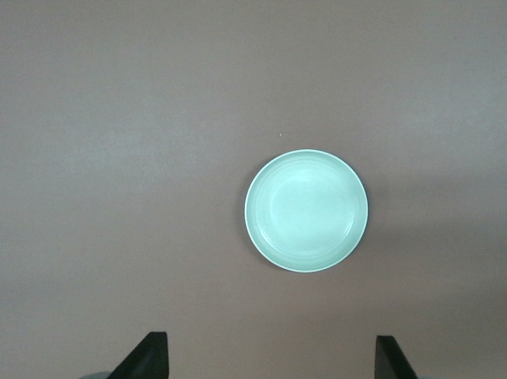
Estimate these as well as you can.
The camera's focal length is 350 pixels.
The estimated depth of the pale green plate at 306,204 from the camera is 53.3 centimeters.
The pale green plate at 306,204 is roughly 17.9 centimeters across.
